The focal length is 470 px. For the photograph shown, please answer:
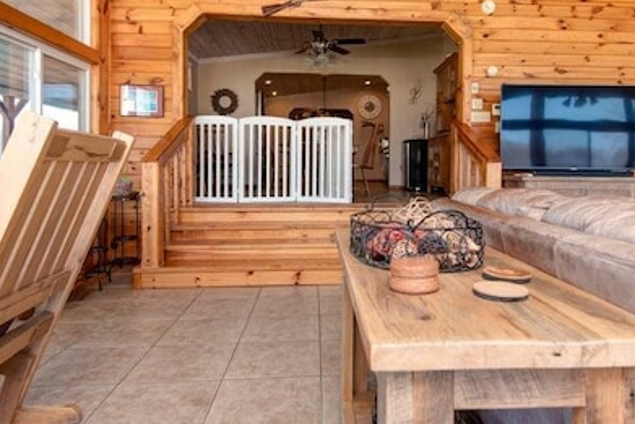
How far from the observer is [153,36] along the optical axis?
4602 millimetres

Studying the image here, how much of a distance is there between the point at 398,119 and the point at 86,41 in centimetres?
600

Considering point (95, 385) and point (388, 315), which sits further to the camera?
point (95, 385)

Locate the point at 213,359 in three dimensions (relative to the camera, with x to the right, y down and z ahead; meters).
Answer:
(-0.51, 0.73, 2.53)

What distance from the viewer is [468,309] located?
2.77 feet

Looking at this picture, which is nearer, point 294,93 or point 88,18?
point 88,18

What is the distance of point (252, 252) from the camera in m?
4.22

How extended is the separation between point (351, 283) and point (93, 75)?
166 inches

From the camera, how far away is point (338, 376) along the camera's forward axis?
2266mm

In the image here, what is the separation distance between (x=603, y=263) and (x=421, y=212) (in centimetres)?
53

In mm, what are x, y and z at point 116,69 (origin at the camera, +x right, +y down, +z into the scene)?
(-1885, -1373, 4640)

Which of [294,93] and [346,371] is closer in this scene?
[346,371]

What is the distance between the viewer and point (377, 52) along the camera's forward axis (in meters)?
8.96

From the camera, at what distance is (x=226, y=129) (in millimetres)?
5110

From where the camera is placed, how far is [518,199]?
5.27 ft

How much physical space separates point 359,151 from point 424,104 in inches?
79.4

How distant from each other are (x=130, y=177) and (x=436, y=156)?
4592 millimetres

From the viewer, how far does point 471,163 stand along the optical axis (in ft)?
14.2

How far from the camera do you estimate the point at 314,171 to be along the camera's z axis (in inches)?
205

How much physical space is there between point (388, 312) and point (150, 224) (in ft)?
11.3

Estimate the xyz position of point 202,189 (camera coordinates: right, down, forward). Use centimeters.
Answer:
(-123, -27, 534)

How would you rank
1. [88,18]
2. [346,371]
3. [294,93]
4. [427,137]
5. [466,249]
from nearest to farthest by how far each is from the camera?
[466,249] → [346,371] → [88,18] → [427,137] → [294,93]

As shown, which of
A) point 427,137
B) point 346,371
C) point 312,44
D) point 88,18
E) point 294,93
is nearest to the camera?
point 346,371
